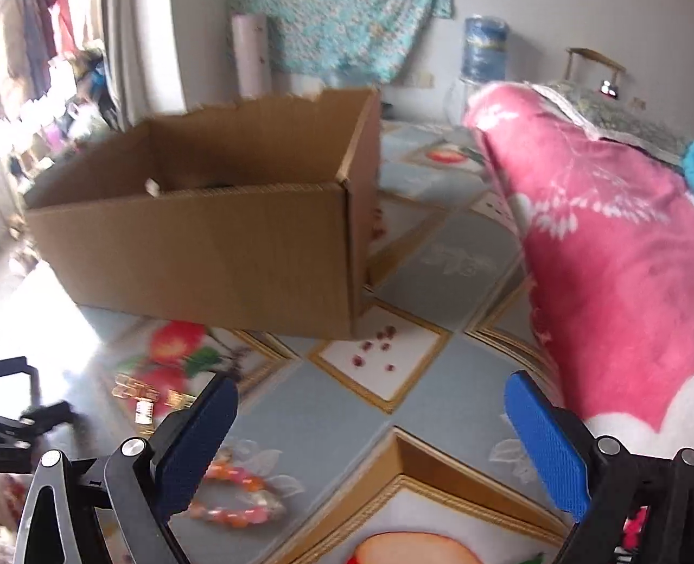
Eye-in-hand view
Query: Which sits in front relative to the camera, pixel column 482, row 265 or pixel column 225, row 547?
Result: pixel column 225, row 547
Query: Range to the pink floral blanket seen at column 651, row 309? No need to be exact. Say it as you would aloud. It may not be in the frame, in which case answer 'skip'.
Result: sixteen centimetres
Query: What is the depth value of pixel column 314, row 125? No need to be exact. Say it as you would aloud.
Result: thirty centimetres
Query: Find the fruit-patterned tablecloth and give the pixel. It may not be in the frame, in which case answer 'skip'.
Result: column 451, row 395
